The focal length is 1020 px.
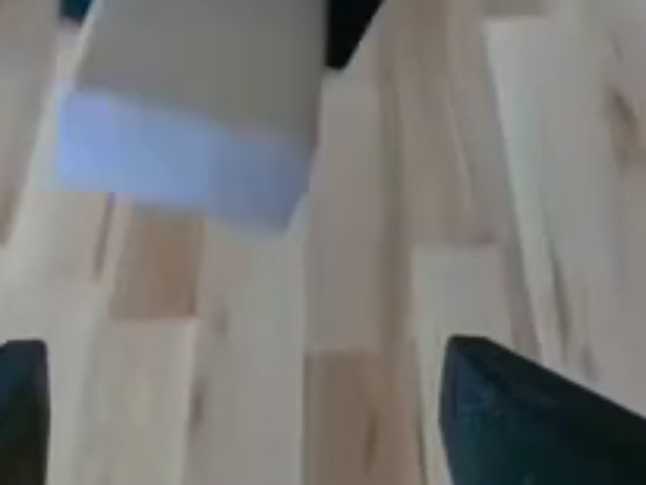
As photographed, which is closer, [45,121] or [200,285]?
[200,285]

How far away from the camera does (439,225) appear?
439 millimetres

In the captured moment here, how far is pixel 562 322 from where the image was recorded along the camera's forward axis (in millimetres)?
403

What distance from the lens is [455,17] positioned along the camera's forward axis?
1.714 ft

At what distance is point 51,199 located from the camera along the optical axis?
0.467 m

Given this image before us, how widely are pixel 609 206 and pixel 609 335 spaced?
6.4cm

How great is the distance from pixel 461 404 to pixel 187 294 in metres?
0.329

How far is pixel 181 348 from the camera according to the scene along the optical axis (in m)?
0.407

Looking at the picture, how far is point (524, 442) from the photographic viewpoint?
0.091 metres

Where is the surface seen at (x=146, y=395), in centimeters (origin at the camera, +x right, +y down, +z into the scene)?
(-6.9, 6.0, 39.4)

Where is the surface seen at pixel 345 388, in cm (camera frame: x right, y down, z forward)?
(0.7, 5.5, 39.1)

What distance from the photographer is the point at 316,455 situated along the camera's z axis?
37.4cm

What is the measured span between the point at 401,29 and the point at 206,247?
16.2cm

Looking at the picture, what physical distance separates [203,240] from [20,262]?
83 millimetres

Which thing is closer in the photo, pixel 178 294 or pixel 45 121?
pixel 178 294

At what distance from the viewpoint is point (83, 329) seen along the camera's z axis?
1.367 ft

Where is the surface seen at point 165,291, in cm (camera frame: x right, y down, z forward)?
(-6.7, 2.1, 42.7)

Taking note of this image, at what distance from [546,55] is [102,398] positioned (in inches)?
10.37

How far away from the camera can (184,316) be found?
418 millimetres

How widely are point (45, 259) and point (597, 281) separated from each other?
229 mm

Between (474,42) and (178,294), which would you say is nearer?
(178,294)
